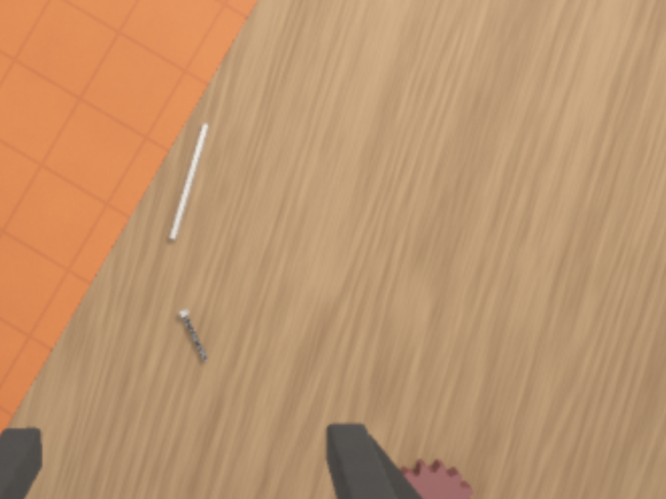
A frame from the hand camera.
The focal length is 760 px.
<question>Does the gear at 445,493 lie beyond 220 mm of the camera?</question>
<answer>yep</answer>
<question>Does the bolt at 192,332 lie beyond 600 mm of the camera?</question>
<answer>nope</answer>
<question>Does the spot at pixel 307,312 lie beyond 200 mm of the camera?</question>
<answer>yep</answer>
<question>Does the spot at pixel 390,43 lie beyond 600 mm of the camera?</question>
<answer>nope</answer>
